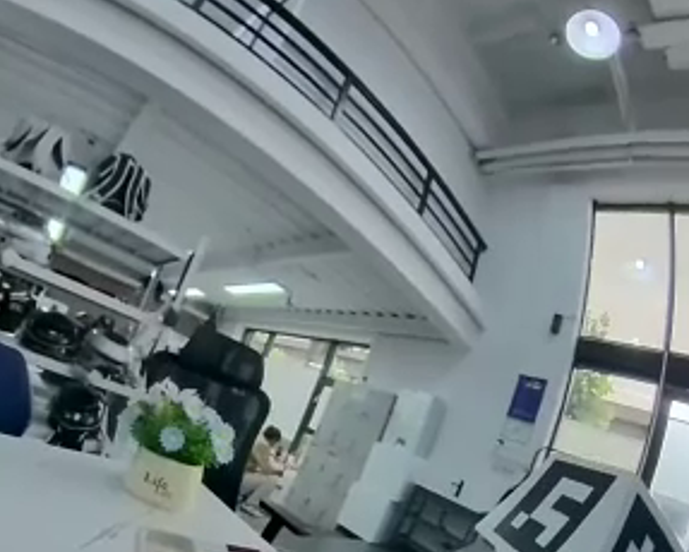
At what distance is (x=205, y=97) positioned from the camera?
6.335ft

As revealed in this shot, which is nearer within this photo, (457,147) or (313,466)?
(313,466)

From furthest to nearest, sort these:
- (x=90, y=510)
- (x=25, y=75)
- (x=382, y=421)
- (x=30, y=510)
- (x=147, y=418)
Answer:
1. (x=382, y=421)
2. (x=25, y=75)
3. (x=147, y=418)
4. (x=90, y=510)
5. (x=30, y=510)

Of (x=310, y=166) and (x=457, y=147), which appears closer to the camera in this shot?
(x=310, y=166)

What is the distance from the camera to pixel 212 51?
1891mm

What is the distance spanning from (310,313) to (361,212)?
285.2 cm

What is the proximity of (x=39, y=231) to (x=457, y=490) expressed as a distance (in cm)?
400.5

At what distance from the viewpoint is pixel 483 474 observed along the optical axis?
3.30m

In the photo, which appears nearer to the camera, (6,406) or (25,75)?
(6,406)

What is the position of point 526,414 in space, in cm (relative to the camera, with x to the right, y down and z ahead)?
(182.3, 119.9, 344.8)

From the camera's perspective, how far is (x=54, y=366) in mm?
1318

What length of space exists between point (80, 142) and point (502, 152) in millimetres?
4622

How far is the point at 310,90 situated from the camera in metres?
2.86

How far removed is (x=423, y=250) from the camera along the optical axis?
3273mm

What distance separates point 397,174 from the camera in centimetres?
348.4

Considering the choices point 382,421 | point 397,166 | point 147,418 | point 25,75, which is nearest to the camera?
point 147,418

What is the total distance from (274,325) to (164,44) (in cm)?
425.4

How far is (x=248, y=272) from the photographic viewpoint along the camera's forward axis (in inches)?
180.38

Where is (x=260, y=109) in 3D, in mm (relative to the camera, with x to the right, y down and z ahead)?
(-443, -1023, 2191)

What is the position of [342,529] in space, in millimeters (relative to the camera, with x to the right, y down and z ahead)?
(150, 2550, 3256)

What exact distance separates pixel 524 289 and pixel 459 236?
88.5 centimetres

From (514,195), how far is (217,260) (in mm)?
3793

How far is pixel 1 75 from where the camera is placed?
6.396ft
